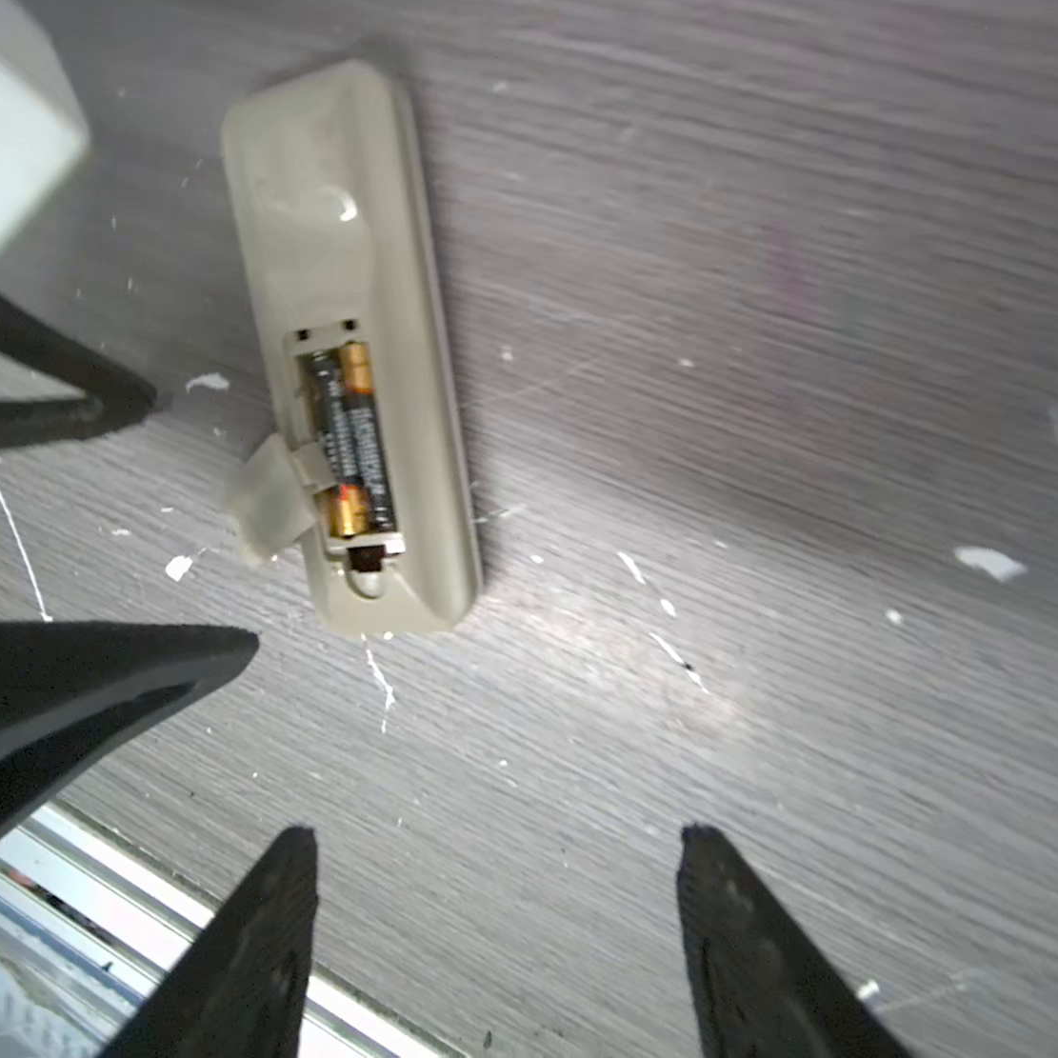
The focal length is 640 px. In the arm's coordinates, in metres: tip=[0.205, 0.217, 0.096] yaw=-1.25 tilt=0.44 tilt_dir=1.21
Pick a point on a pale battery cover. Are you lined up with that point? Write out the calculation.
Pale battery cover: pixel (273, 499)
Where the gripper would land: (607, 631)
Offset right in the picture ≈ -0.085 m
Offset up in the picture ≈ 0.033 m
Picture right, in the arm's axes = (cos(yaw), sin(yaw)) = (cos(-1.25), sin(-1.25)) = (0.315, -0.949)
Picture up, in the arm's axes = (-sin(yaw), cos(yaw)) = (0.949, 0.315)
Move = offset right * picture right + offset up * picture up = -0.085 * (0.315, -0.949) + 0.033 * (0.949, 0.315) = (0.005, 0.091) m
Goal = tip + move = (0.205, 0.217) + (0.005, 0.091) = (0.210, 0.308) m
Length of the move = sqrt(0.005^2 + 0.091^2) = 0.091 m
Lined up (within 0.02 m)? 0.091 >= 0.02, so no
